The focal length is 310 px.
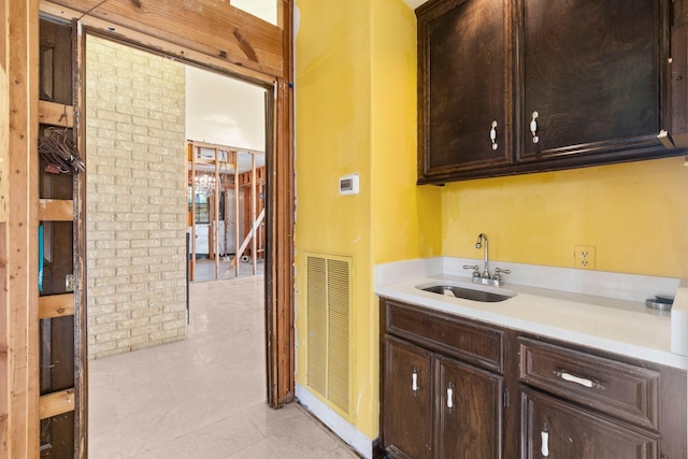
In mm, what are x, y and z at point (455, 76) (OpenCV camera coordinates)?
(609, -836, 1699)

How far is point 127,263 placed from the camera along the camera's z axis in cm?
313

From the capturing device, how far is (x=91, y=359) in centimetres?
293

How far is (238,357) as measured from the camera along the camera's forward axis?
3.02 metres

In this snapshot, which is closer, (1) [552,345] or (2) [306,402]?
(1) [552,345]

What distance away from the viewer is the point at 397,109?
178 centimetres

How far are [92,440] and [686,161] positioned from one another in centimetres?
327

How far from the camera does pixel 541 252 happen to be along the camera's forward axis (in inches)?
66.8

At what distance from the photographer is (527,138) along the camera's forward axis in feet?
4.76

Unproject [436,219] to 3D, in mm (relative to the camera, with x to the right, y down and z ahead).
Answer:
(626, -65, 2090)

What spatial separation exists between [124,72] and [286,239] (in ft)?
8.34

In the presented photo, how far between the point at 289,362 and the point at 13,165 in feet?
6.05

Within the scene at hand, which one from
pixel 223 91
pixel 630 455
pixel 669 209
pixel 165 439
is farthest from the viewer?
pixel 223 91

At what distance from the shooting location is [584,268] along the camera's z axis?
5.04ft

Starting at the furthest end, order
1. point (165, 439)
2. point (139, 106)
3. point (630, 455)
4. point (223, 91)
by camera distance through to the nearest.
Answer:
point (223, 91) > point (139, 106) > point (165, 439) > point (630, 455)

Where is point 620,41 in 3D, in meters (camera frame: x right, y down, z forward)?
(1.06, -0.72, 1.19)

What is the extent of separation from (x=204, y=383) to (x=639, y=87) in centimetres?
317

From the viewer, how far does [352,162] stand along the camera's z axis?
1790mm

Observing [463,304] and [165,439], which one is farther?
[165,439]

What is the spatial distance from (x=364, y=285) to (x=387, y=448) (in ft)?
2.81

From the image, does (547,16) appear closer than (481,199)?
Yes

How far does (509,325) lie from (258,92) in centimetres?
480

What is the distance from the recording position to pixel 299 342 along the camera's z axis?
2242mm
